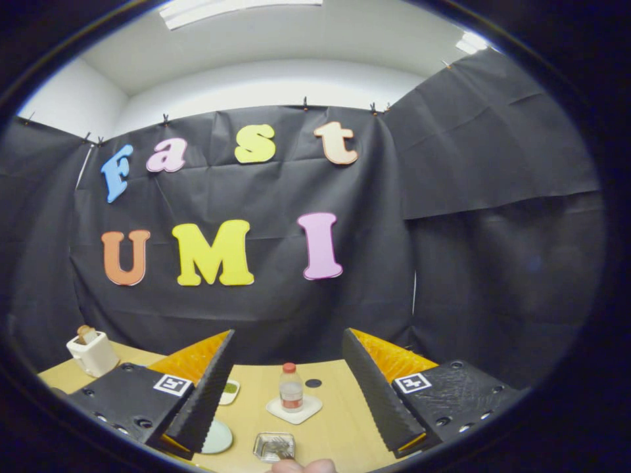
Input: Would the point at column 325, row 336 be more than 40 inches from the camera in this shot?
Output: no
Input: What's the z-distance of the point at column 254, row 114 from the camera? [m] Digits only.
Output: 0.738
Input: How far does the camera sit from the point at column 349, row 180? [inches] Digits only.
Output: 31.7
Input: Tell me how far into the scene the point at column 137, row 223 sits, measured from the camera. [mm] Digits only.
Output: 638
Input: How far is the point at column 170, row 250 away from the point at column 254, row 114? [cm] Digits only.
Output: 73.6
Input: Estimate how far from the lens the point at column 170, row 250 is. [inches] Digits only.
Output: 26.5
